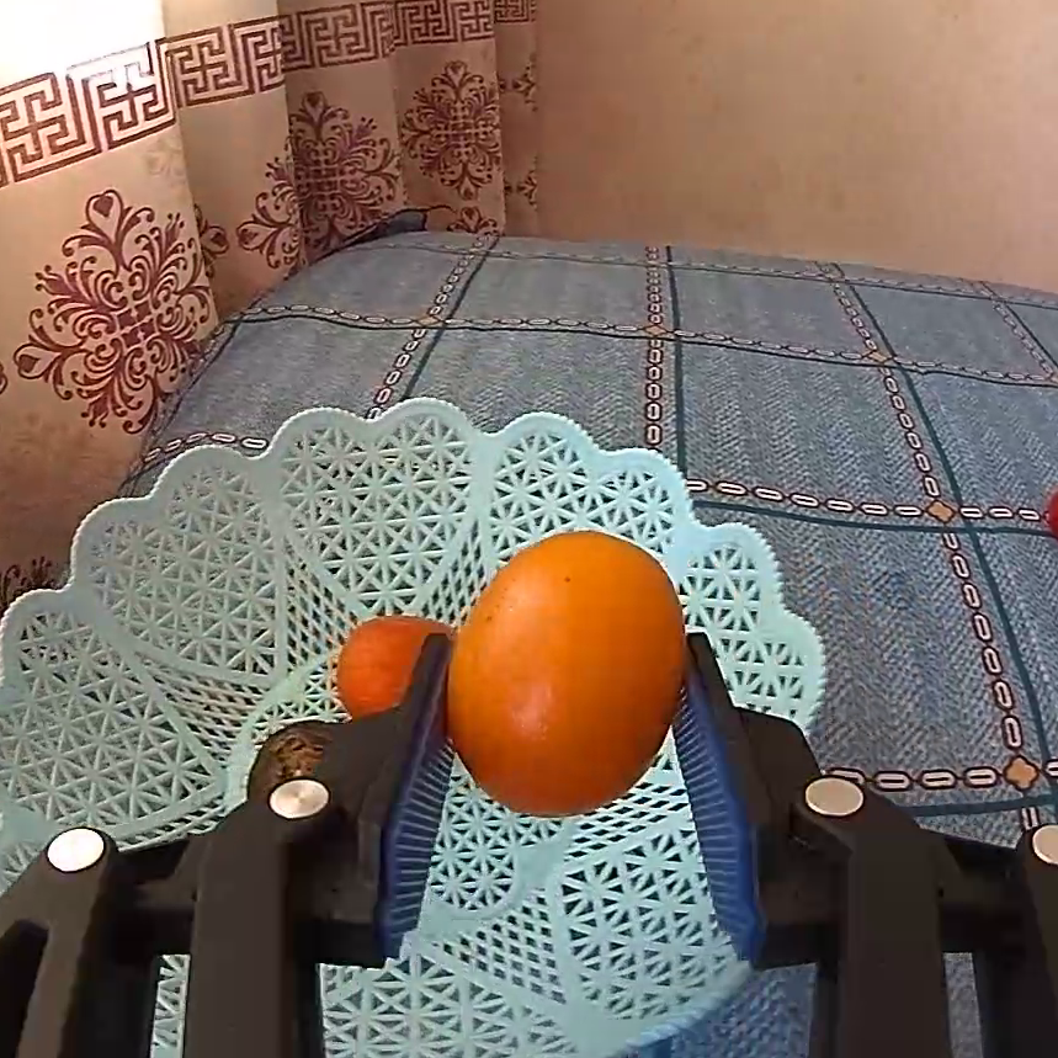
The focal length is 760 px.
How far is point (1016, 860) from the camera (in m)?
0.063
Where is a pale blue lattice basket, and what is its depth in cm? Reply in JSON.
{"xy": [202, 613], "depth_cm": 22.0}
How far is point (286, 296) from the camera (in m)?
0.436
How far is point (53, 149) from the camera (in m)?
0.280
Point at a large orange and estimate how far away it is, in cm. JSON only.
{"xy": [565, 674], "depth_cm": 9.7}
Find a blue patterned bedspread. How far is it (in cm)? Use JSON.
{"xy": [893, 424], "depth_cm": 34.3}
